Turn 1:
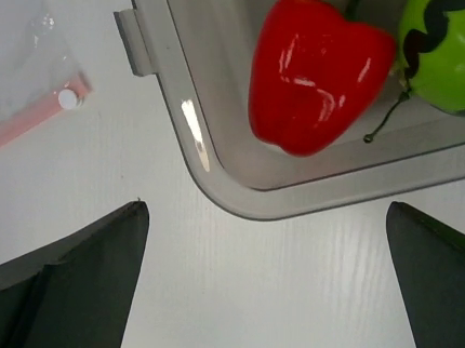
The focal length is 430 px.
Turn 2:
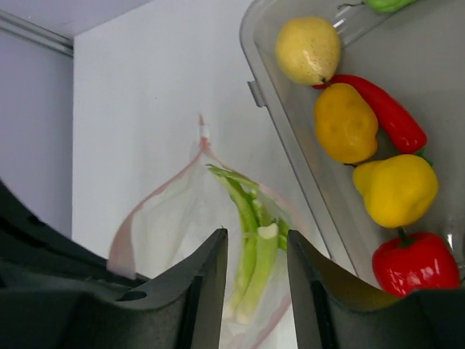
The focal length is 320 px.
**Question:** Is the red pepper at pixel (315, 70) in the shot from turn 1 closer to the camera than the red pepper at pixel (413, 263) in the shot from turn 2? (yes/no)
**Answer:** Yes

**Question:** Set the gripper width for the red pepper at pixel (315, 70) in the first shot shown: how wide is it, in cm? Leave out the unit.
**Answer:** 6.8

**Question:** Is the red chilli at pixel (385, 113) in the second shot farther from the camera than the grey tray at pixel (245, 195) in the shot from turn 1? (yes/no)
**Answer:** Yes

